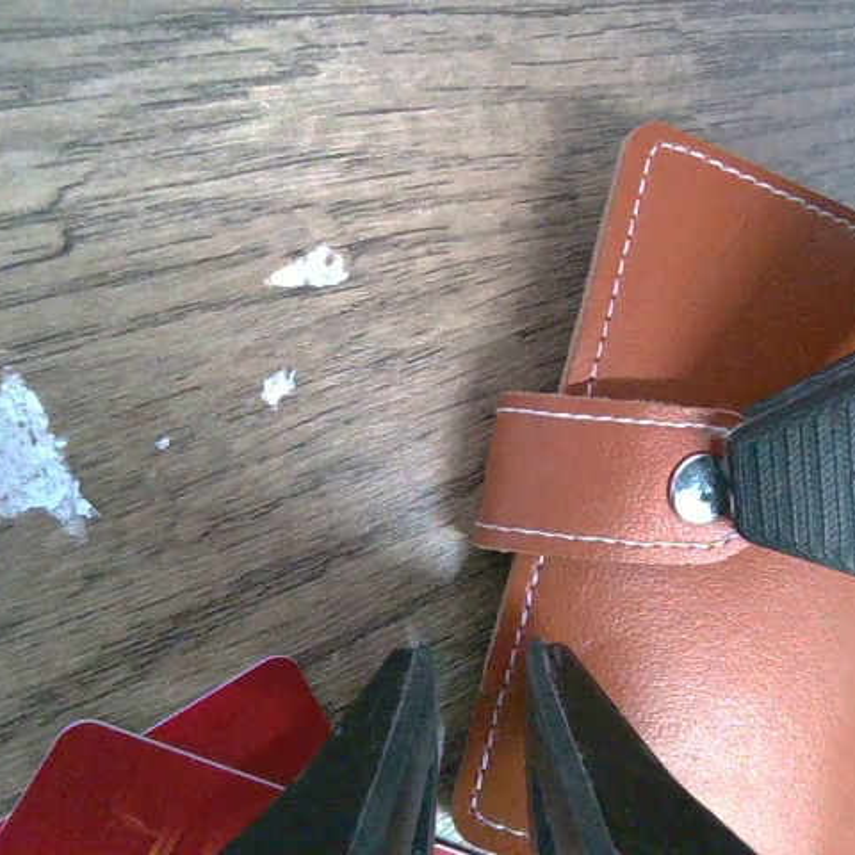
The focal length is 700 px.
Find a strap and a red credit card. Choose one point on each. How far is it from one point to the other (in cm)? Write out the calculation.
Strap: pixel (581, 467), depth ≈ 9.0 cm
Red credit card: pixel (260, 725), depth ≈ 8.9 cm
Difference across the image ≈ 5.3 cm
Depth difference = 9.0 - 8.9 = 0.1 cm
Total distance = sqrt(difference across the image^2 + depth difference^2) = sqrt(5.3^2 + 0.1^2) = 5.3 cm
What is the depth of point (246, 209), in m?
0.089
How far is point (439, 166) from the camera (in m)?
0.100
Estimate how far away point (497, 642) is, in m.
0.095
